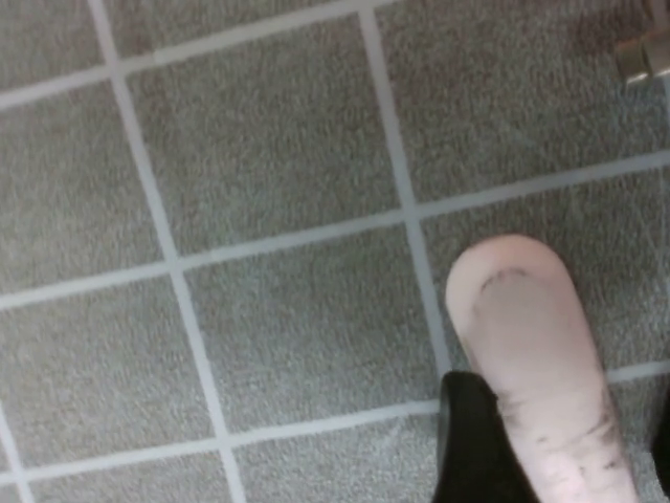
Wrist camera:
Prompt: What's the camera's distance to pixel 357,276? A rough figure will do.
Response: Around 5 inches.

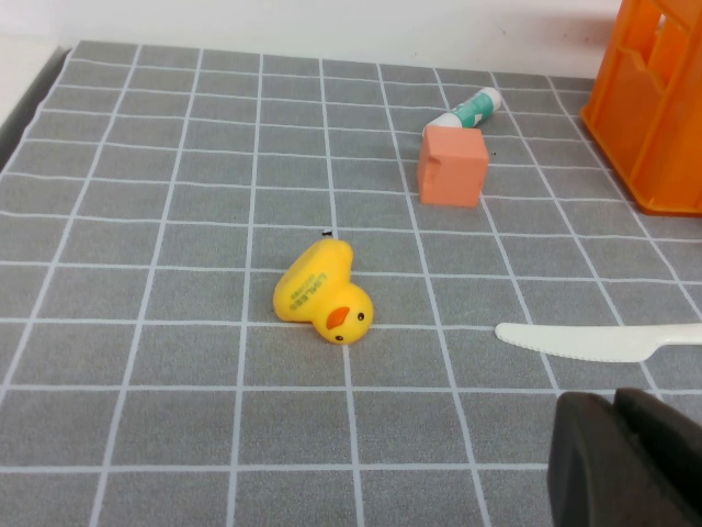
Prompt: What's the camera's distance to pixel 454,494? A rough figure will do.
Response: Around 11 inches.

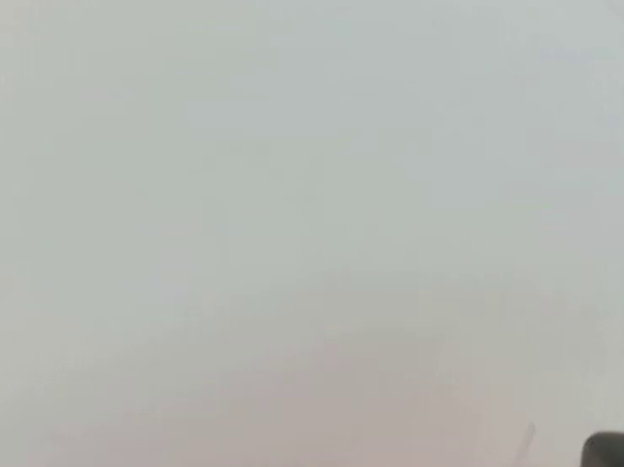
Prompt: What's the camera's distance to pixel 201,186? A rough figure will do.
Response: Around 12 inches.

